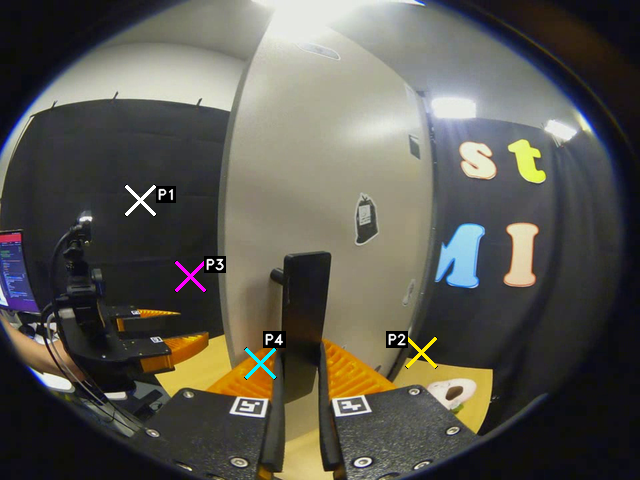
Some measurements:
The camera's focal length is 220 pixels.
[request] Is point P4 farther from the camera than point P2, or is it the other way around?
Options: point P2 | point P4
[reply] point P2
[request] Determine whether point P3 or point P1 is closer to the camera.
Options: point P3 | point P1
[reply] point P1
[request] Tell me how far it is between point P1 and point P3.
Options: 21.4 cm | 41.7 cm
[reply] 41.7 cm
